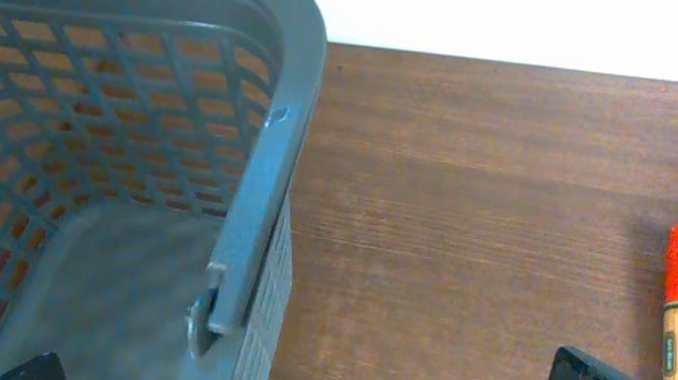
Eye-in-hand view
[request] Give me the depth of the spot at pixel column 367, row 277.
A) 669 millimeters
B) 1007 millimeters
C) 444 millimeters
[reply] C
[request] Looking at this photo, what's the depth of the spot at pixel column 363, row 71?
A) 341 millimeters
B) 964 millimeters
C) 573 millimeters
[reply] C
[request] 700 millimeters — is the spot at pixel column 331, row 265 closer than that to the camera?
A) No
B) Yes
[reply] B
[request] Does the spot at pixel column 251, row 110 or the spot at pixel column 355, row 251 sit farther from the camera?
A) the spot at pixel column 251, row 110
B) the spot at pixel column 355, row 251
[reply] B
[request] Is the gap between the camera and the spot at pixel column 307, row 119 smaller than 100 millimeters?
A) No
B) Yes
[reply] A
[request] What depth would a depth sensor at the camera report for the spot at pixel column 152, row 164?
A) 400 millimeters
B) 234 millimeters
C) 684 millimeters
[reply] A
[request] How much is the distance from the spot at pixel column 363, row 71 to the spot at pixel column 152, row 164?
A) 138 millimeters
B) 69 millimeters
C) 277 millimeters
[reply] C
